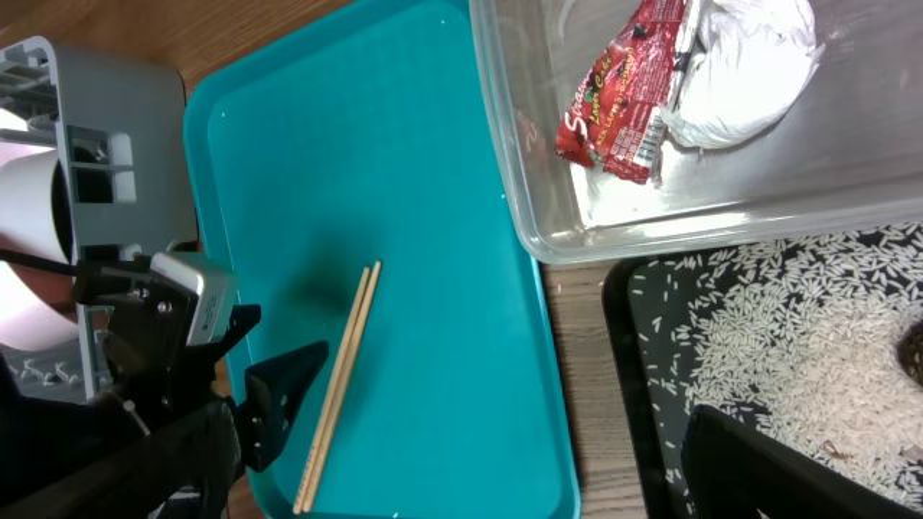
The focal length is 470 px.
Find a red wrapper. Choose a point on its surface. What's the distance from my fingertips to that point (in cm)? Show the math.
Where the fingertips would meet: at (456, 429), depth ≈ 9.5 cm
Red wrapper: at (610, 131), depth ≈ 27.1 cm
Ahead = object depth − fingertip depth = 27.1 − 9.5 = 17.6 cm
Right of the fingertips ≈ 8.9 cm
Down from the fingertips ≈ -10.8 cm
Total distance = √(ahead² + right² + down²) = √(17.6² + 8.9² + (-10.8)²) = 22.5 cm
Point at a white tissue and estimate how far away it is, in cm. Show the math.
Position in the image: (752, 72)
Opposite edges: (698, 55), (798, 93)
Apparent span = √((798 − 698)² + (93 − 55)²) = 107 px
Physical span ≈ 4.9 cm
Distance from the camera = focal length × physical span ÷ apparent span = 470 × 4.9 ÷ 107 = 21.5 cm
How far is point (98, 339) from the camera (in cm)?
37.6
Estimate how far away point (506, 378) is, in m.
0.333
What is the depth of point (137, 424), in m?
0.239
